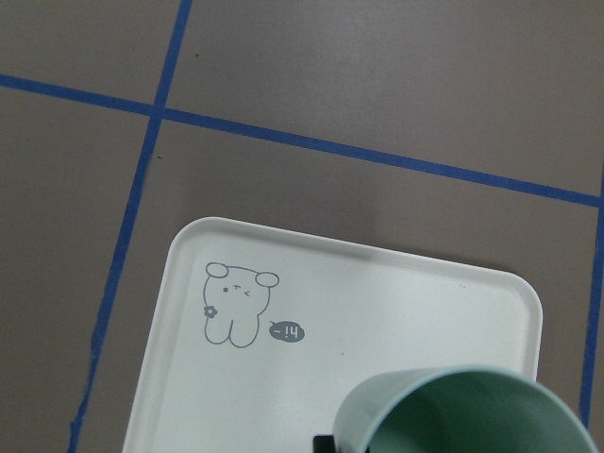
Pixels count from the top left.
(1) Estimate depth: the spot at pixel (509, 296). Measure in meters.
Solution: 0.369 m.
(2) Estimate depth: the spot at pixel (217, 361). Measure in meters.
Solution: 0.346 m.
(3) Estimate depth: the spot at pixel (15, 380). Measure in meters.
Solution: 0.337 m.
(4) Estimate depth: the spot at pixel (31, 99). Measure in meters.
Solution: 0.364 m.
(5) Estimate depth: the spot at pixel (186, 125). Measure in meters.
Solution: 0.370 m.
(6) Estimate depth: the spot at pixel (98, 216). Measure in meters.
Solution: 0.356 m.
